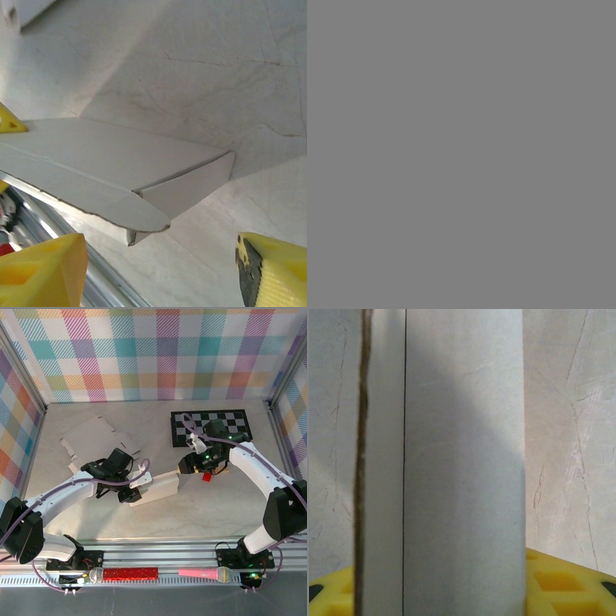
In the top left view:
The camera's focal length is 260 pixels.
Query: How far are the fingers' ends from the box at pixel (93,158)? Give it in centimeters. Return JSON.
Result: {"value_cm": 8.4}
